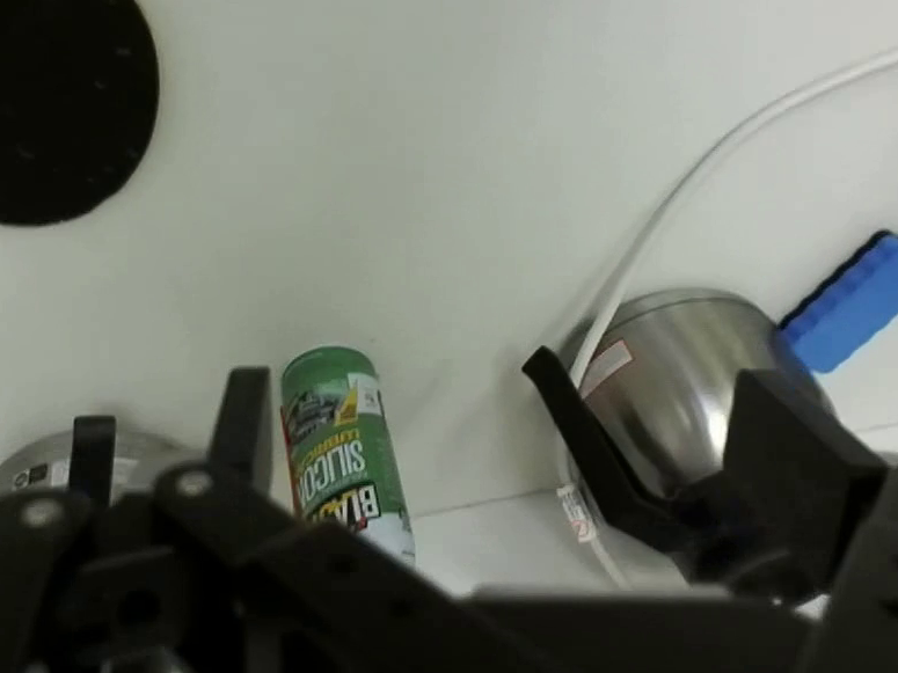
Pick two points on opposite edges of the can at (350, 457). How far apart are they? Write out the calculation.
Real span ~ 6.2 cm
Edge pixels: (291, 471), (392, 448)
Span in the image = sqrt((392 - 291)**2 + (471 - 448)**2) = 104 px
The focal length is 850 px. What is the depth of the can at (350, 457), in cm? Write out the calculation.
Depth = focal length * real span / span in the image = 850 * 6.2 / 104 = 50.7 cm
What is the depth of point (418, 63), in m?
0.433
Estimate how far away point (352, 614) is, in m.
0.084
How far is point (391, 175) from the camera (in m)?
0.477
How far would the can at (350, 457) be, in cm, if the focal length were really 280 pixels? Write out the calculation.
Depth = focal length * real span / span in the image = 280 * 6.2 / 104 = 16.7 cm
